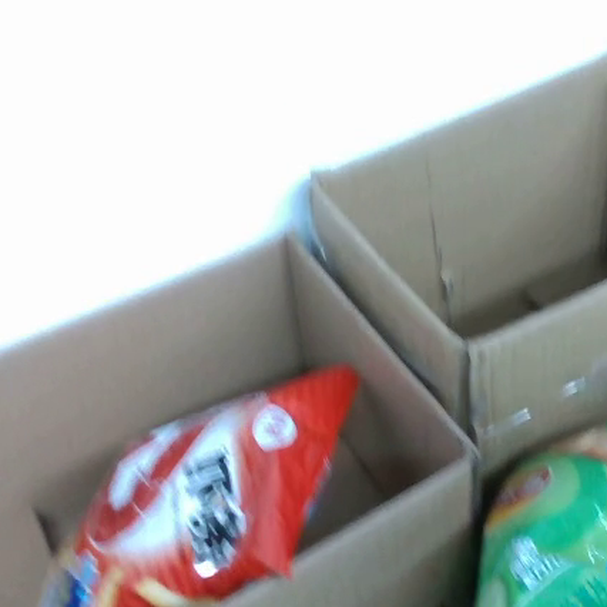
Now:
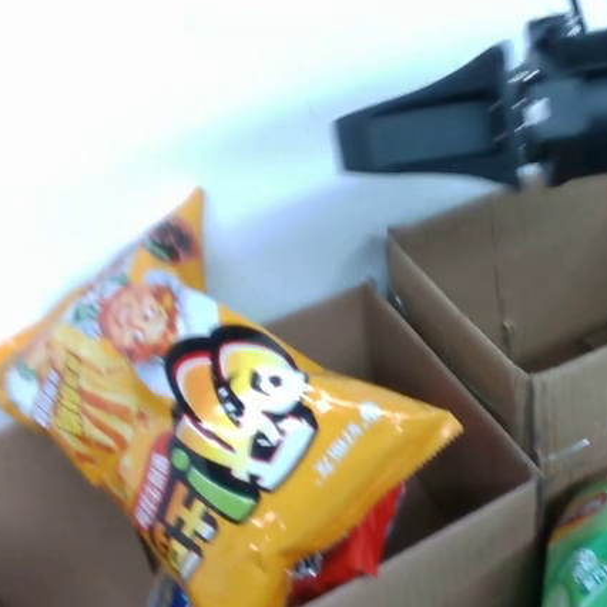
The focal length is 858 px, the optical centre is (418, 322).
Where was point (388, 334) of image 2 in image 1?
[311, 291]
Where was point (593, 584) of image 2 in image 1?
[533, 581]
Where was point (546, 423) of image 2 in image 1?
[483, 395]
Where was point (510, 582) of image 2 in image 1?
[444, 566]
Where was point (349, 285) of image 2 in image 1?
[269, 237]
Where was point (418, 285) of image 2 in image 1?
[343, 238]
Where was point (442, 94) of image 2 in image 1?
moved
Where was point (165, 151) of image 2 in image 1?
[38, 82]
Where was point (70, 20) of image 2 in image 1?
out of view
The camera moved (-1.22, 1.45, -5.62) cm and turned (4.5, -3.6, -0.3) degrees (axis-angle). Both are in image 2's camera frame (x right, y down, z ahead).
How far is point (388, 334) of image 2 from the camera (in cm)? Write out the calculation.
Same point in image 1: (311, 291)
Lens distortion: small
Corrected for the turn = (311, 291) rotated by (-4.5, 3.6, 0.3) degrees = (365, 358)
Shift in y = 358 − 334 = 24 px
Pixels from centre = 358 − 322 = 36 px
Depth = (focal length × move down − pixels from centre × move ahead) / shift = (858 × 1.45 − 36 × (-5.62)) / 24 = (1244.1 − (-202.32)) / 24 = 1446.42 / 24 = 60.3 cm
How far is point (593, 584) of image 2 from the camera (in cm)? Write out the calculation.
Same point in image 1: (533, 581)
Lens distortion: small
Corrected for the turn = (533, 581) rotated by (-4.5, 3.6, 0.3) degrees = (591, 660)
Shift in y = 660 − 584 = 76 px
Pixels from centre = 660 − 322 = 338 px
Depth = (focal length × move down − pixels from centre × move ahead) / shift = (858 × 1.45 − 338 × (-5.62)) / 76 = (1244.1 − (-1899.56)) / 76 = 3143.66 / 76 = 41.4 cm
